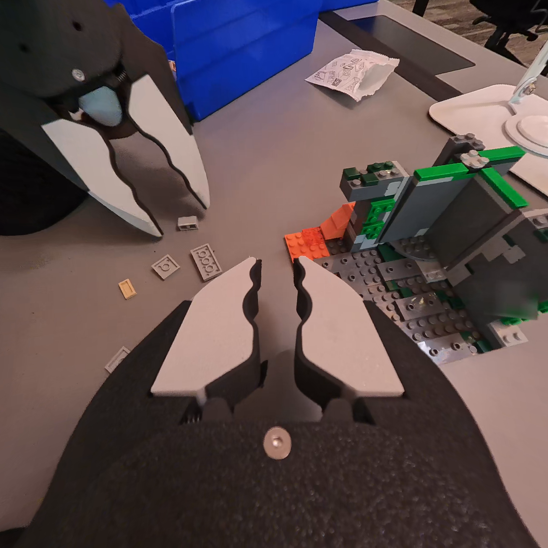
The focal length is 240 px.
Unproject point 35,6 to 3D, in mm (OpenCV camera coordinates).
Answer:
(-124, -140, 127)

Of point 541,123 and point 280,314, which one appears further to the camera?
point 541,123

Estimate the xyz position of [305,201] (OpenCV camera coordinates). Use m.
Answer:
(0.031, -0.071, 0.235)

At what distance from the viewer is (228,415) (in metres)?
0.058

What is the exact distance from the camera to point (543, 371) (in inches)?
6.09

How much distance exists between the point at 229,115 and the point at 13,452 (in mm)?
365

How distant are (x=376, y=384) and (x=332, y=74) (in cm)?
41.7

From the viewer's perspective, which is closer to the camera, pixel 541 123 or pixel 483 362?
pixel 483 362

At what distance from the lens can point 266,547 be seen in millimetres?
37

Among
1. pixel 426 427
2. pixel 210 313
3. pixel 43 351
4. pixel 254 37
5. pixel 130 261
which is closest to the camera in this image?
pixel 426 427

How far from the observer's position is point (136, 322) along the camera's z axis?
0.578ft

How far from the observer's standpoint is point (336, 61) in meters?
0.345

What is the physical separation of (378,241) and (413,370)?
0.473 ft

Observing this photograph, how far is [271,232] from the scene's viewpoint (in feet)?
0.709

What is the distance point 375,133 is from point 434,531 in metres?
0.344

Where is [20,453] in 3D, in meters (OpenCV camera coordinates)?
(-0.145, 0.103, 0.138)

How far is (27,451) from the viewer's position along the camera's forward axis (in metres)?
0.138

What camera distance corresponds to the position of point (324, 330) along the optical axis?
81mm

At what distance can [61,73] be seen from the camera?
0.140 meters

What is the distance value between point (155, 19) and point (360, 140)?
37.3cm

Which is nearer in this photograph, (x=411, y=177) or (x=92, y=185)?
(x=411, y=177)

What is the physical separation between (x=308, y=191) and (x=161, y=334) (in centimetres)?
20.4

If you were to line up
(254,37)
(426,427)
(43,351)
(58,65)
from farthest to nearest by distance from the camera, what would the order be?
(254,37), (43,351), (58,65), (426,427)
